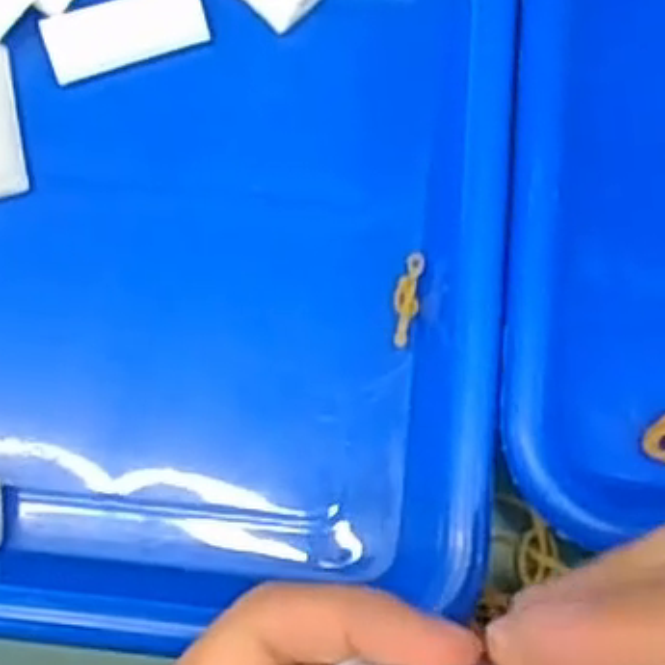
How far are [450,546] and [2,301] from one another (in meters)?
0.139

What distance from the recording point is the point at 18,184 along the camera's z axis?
12.98 inches

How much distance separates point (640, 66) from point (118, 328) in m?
0.163

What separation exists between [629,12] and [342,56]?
8.2 centimetres

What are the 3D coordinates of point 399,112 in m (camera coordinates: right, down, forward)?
(0.020, -0.064, 0.344)

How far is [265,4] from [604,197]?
0.112 m

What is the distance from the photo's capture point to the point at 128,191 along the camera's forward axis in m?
0.337

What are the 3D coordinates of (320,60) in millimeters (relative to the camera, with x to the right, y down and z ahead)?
(-3, -80, 345)

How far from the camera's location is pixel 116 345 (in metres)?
0.330

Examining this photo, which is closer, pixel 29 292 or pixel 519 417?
pixel 519 417

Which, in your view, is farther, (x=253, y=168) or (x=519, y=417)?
(x=253, y=168)

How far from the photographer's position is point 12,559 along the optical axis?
0.307 meters

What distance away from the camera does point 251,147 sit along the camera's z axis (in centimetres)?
34.2

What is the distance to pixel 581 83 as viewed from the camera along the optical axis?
0.318 m

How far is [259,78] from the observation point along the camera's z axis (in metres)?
0.343

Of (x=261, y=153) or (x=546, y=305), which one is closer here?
(x=546, y=305)

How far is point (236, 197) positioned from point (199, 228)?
1.4 centimetres

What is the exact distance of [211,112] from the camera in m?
0.341

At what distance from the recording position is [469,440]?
294 mm

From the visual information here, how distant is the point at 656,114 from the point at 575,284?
57 millimetres

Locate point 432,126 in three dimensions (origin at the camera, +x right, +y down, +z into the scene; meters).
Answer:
(0.029, -0.060, 0.343)
